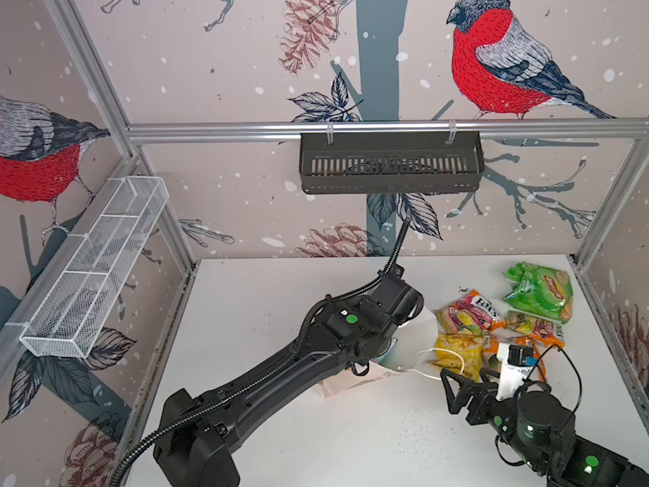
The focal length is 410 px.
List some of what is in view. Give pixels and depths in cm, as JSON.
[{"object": "Fox's fruits candy packet", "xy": [474, 313], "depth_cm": 106.2}, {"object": "green snack packet", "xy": [546, 290], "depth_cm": 104.3}]
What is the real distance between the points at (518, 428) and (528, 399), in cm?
4.5
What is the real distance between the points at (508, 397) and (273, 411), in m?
0.37
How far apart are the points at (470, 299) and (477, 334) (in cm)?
11.8
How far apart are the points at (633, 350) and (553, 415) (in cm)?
65.3
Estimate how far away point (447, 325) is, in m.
1.05
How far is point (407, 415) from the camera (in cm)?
92.2
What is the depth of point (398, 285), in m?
0.60
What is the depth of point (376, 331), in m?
0.55
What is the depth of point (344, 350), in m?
0.52
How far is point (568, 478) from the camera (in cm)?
54.8
